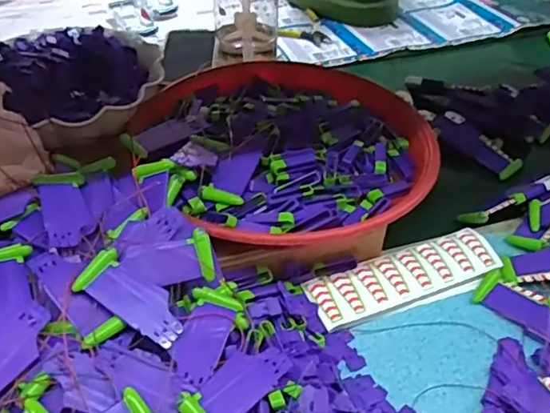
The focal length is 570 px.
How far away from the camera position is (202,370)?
415 millimetres

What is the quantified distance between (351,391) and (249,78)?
0.389 metres

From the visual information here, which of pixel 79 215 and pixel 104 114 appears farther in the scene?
pixel 104 114

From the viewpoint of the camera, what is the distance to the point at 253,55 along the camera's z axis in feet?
2.436

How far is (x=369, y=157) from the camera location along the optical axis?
592mm

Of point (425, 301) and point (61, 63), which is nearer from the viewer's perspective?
point (425, 301)

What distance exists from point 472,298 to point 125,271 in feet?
1.067

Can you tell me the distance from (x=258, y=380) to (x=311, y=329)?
3.64 inches

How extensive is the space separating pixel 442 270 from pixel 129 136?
33.4 centimetres

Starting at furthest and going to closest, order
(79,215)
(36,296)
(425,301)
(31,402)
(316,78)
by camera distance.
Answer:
1. (316,78)
2. (425,301)
3. (79,215)
4. (36,296)
5. (31,402)

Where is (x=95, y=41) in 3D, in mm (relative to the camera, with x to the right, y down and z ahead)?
(-218, -201, 685)

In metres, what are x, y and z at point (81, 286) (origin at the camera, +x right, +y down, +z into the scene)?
(-0.148, 0.061, 0.432)

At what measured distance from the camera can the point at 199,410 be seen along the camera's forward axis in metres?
0.387

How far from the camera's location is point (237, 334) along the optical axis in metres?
0.451

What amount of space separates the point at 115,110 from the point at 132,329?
0.261 metres

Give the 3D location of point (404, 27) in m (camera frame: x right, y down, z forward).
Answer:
(0.230, -0.317, 1.011)

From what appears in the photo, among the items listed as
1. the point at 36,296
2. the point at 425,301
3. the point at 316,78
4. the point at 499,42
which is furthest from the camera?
the point at 499,42

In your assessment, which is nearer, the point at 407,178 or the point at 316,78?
the point at 407,178

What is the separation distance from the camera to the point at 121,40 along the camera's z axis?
70.9 centimetres

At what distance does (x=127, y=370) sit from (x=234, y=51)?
0.470m

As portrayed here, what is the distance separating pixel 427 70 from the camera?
0.905 meters

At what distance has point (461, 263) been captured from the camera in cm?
56.0

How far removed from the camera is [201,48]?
804 mm
